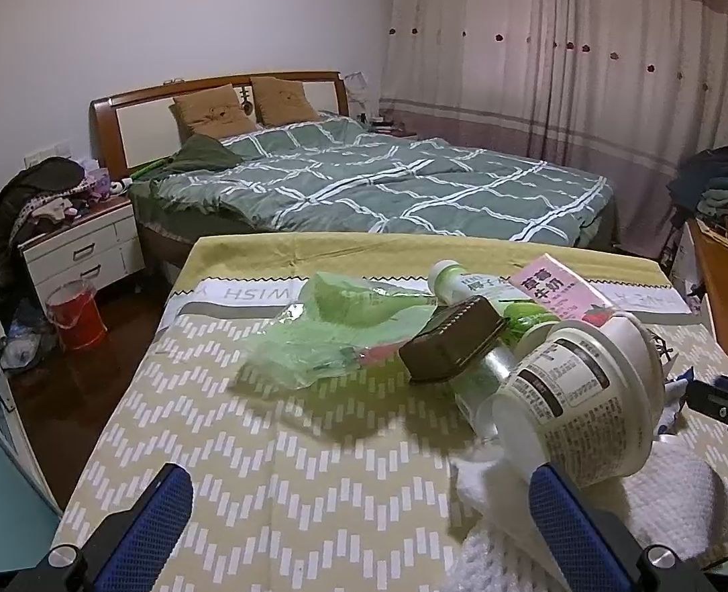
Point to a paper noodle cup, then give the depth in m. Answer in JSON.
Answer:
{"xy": [580, 403], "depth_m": 0.160}

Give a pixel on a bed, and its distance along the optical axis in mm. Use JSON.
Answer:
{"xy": [378, 190], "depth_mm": 1354}

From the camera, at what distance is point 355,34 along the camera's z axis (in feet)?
9.637

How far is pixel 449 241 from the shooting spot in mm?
483

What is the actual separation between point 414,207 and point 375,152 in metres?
0.936

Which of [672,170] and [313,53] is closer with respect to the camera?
[672,170]

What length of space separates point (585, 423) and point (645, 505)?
0.071 m

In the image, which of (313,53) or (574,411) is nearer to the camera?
(574,411)

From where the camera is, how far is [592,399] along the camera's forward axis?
158 millimetres

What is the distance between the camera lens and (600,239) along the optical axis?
1.568m

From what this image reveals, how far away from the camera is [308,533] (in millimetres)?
191

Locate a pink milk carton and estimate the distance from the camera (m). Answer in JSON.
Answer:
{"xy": [553, 294], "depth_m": 0.312}

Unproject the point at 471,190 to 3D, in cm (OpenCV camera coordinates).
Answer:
(38.7, -39.2, 144.2)

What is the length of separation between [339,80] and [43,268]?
2497mm

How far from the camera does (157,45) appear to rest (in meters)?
1.840

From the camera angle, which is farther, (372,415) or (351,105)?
(351,105)

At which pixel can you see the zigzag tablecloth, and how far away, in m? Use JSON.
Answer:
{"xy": [291, 492], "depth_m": 0.213}

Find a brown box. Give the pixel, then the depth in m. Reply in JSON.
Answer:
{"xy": [453, 341], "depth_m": 0.255}

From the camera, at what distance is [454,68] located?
2.982 metres

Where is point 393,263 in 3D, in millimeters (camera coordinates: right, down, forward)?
(33, -36, 457)

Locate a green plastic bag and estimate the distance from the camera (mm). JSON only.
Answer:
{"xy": [331, 330], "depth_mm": 338}

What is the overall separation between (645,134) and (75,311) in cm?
350.6

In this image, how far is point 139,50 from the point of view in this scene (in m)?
1.770
